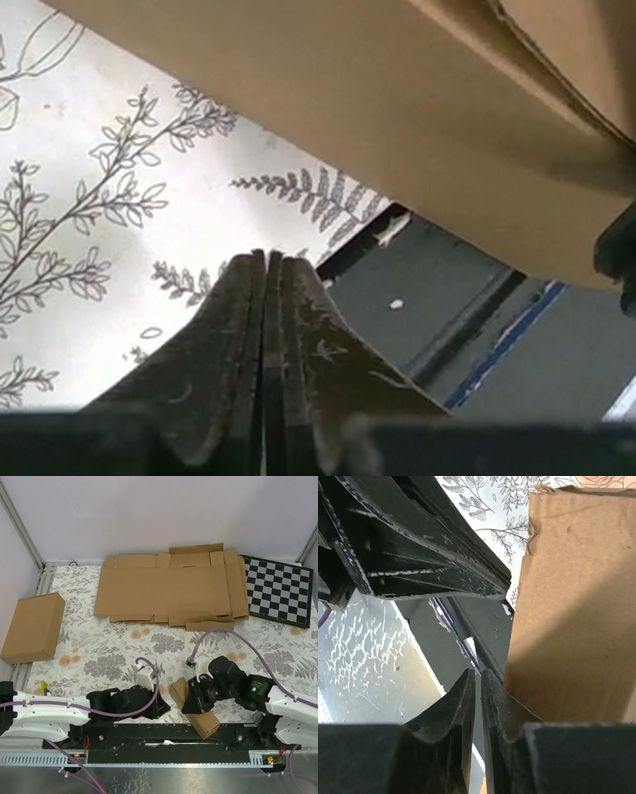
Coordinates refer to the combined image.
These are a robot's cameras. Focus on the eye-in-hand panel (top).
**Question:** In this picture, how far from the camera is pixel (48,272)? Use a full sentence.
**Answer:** Pixel (48,272) has a depth from the camera of 17.5 centimeters.

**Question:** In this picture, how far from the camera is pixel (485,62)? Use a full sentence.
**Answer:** Pixel (485,62) has a depth from the camera of 11.9 centimeters.

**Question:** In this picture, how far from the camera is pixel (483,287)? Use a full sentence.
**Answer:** Pixel (483,287) has a depth from the camera of 26.1 centimeters.

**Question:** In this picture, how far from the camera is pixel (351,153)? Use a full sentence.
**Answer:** Pixel (351,153) has a depth from the camera of 19.6 centimeters.

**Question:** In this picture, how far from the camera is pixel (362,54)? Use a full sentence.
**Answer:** Pixel (362,54) has a depth from the camera of 13.3 centimeters.

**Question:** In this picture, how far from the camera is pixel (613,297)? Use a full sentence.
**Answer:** Pixel (613,297) has a depth from the camera of 30.2 centimeters.

